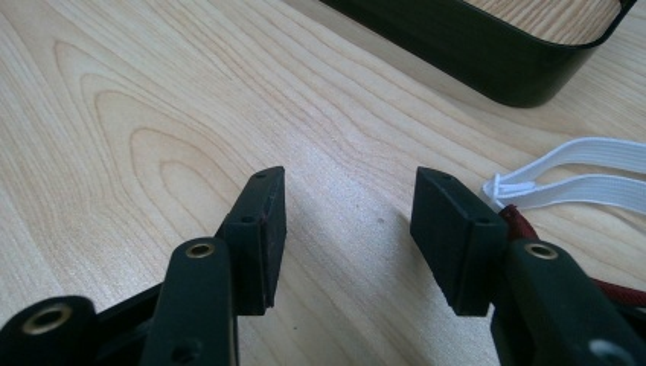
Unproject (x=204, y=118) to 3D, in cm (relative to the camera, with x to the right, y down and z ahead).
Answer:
(-4.7, -2.6, 13.3)

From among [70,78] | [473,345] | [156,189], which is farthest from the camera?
[70,78]

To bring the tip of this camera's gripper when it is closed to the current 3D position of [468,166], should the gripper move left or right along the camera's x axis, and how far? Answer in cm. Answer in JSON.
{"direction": "right", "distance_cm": 4.5}

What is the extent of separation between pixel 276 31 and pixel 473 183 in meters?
0.11

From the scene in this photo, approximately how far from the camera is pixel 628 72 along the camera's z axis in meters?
0.15

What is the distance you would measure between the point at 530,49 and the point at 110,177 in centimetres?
15.5

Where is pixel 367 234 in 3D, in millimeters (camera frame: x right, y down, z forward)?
(15, 17, 108)

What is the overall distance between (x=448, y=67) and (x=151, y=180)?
0.418 feet

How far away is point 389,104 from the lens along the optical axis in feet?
0.45

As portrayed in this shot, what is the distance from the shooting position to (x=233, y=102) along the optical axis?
0.14m

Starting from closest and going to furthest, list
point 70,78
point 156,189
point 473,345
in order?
point 473,345, point 156,189, point 70,78

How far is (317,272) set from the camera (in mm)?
102

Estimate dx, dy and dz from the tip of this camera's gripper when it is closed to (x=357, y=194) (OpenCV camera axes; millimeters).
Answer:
(3, -3, 3)

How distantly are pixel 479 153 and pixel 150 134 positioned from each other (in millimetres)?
126

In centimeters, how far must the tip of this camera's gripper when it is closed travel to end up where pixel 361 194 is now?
0.6

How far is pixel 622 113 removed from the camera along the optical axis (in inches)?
5.29

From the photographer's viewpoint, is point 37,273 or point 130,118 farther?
point 130,118

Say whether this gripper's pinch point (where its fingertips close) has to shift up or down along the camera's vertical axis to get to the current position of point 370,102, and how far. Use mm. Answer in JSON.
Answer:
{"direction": "up", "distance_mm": 39}

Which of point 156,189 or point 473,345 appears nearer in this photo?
point 473,345

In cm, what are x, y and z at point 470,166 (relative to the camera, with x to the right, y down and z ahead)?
(5.4, -0.6, 12.1)

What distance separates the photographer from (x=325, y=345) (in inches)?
3.61

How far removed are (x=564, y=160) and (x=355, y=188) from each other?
0.260 ft

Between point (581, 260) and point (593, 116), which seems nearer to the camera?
point (581, 260)

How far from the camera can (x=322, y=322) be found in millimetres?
95

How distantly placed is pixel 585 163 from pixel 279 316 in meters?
0.12

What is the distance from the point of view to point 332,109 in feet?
0.44

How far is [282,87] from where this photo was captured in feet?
0.46
